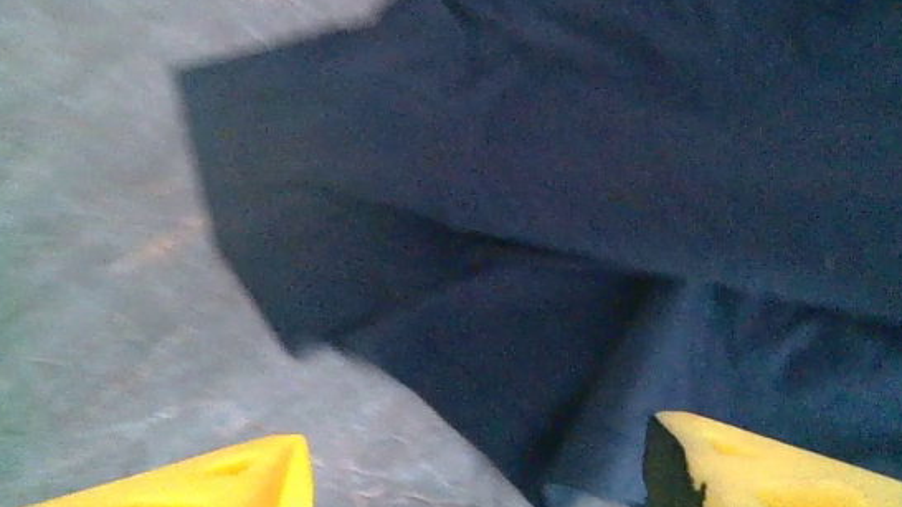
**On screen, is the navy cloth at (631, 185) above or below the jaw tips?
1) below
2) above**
2

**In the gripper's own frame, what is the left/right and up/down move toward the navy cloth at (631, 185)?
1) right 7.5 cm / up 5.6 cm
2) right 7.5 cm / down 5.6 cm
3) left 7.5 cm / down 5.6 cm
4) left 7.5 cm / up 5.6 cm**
2

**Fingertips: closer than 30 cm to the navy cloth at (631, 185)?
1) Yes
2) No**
1

